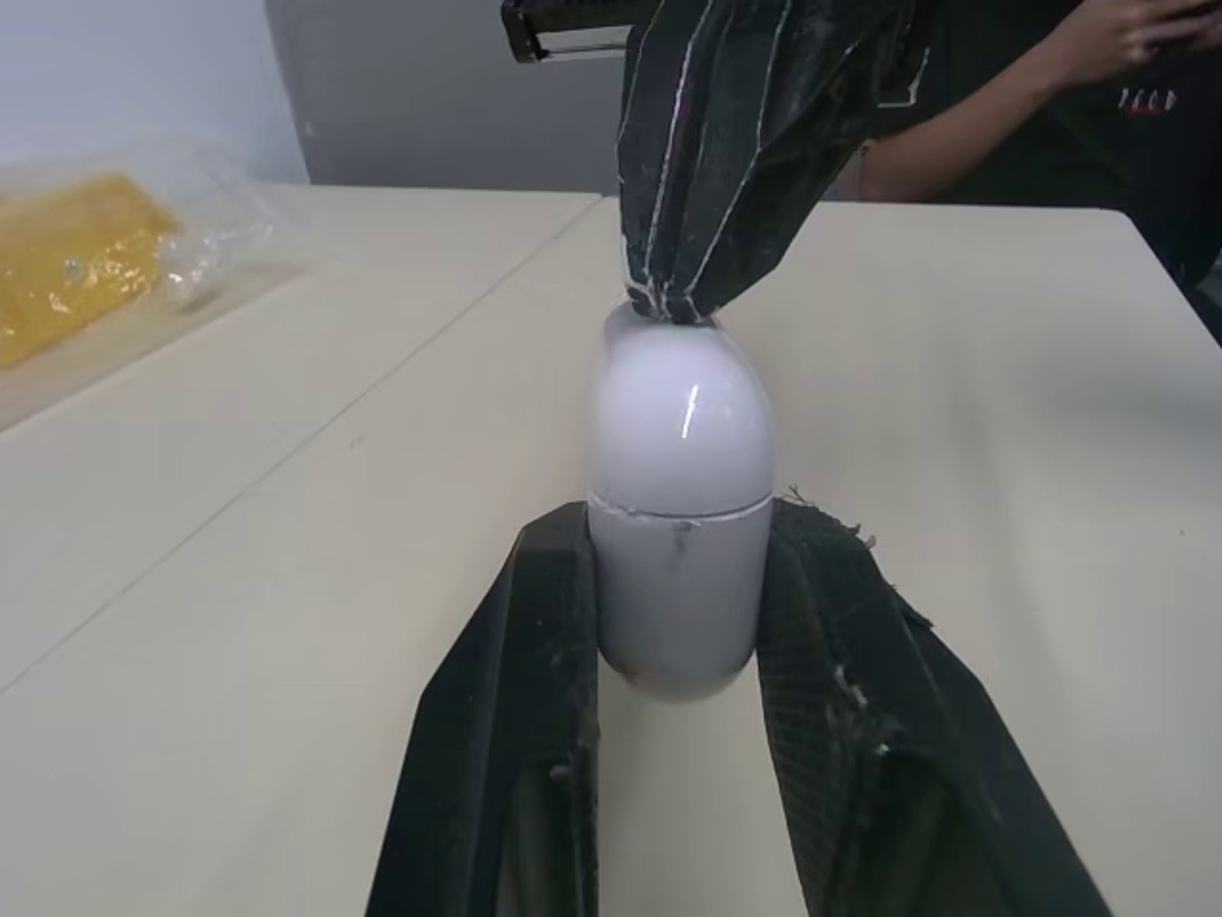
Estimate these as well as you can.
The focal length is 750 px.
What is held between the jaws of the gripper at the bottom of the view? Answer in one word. Case
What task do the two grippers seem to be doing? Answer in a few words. Handling a small white case together, perhaps opening it
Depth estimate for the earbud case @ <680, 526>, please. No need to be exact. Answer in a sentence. The depth is 0.07 metres.
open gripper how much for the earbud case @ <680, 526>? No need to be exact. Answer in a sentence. That'd be about 0.02 metres.
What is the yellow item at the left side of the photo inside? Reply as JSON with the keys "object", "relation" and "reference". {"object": "yellow item", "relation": "in", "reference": "clear plastic bag"}
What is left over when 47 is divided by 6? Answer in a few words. A remainder of 5
